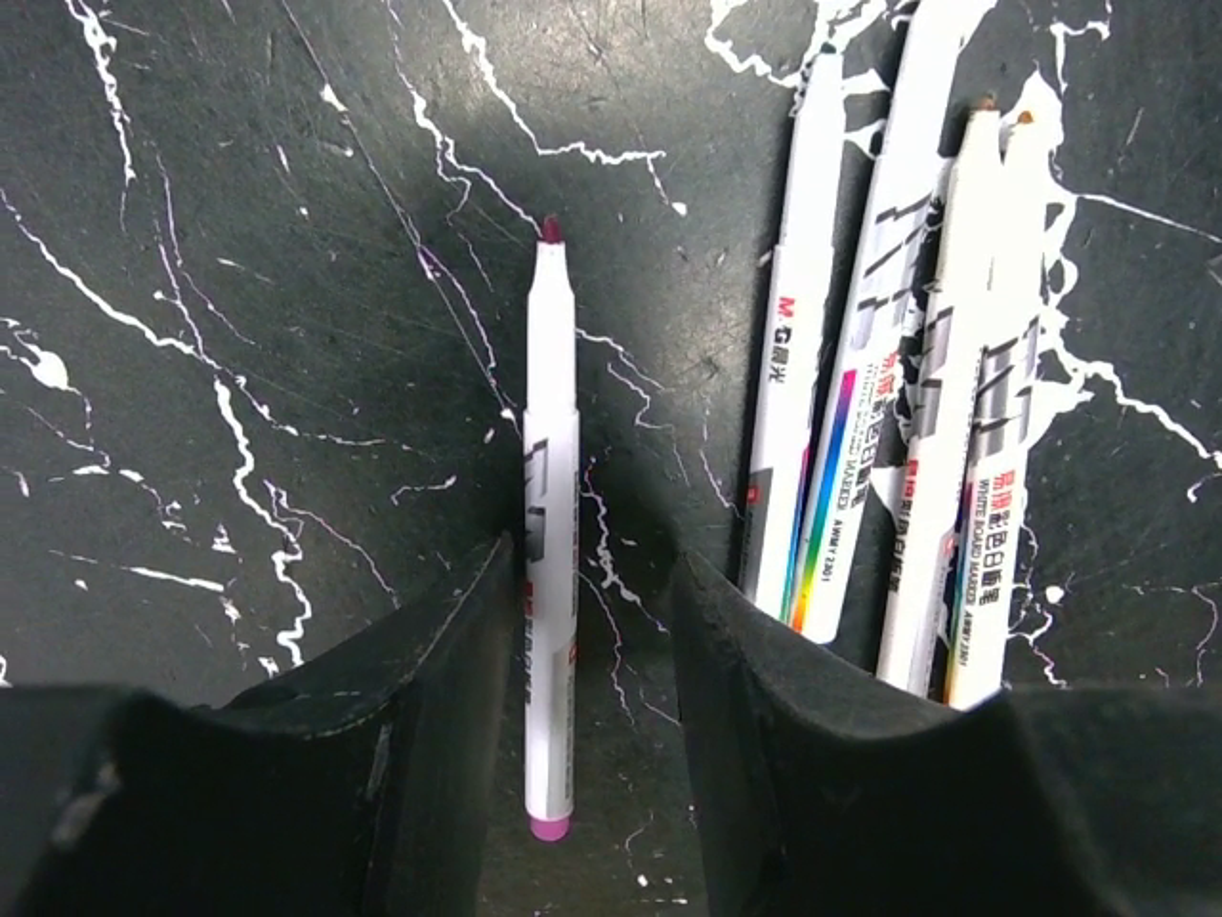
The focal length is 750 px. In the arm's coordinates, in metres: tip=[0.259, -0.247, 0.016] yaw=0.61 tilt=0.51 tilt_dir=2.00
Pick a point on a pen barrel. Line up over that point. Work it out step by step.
Pen barrel: pixel (548, 434)
Spot straight below the gripper: (587, 552)
Offset right in the picture ≈ -0.008 m
Offset up in the picture ≈ 0.027 m
Picture right, in the arm's axes = (cos(yaw), sin(yaw)) = (cos(0.61), sin(0.61)) = (0.820, 0.573)
Picture up, in the arm's axes = (-sin(yaw), cos(yaw)) = (-0.573, 0.820)
Move = offset right * picture right + offset up * picture up = -0.008 * (0.820, 0.573) + 0.027 * (-0.573, 0.820) = (-0.022, 0.018) m
Target = tip + move = (0.259, -0.247) + (-0.022, 0.018) = (0.237, -0.229) m
Length of the move = sqrt((-0.022)^2 + 0.018^2) = 0.028 m
Lined up before the move (within 0.02 m)? 0.028 >= 0.02, so no
